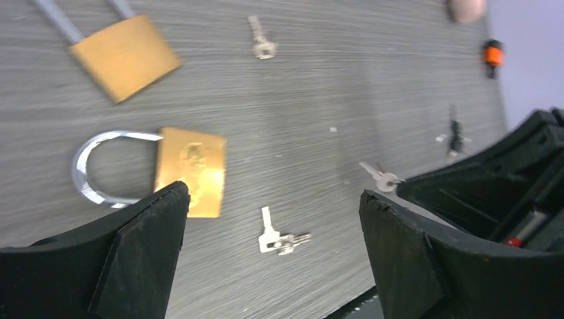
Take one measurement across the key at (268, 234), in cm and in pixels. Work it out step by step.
True size ≈ 4.1 cm
Edges: (266, 206), (270, 251)
Apparent size = √((270 - 266)² + (251 - 206)²) = 45 px
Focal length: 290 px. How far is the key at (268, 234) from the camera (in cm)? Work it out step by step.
Distance = focal length × true size / apparent size = 290 × 4.1 / 45 = 26.4 cm
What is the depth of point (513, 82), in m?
0.625
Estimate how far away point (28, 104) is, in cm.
18.1
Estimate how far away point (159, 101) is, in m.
0.226
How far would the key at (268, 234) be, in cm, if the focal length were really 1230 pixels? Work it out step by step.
Distance = focal length × true size / apparent size = 1230 × 4.1 / 45 = 112.1 cm
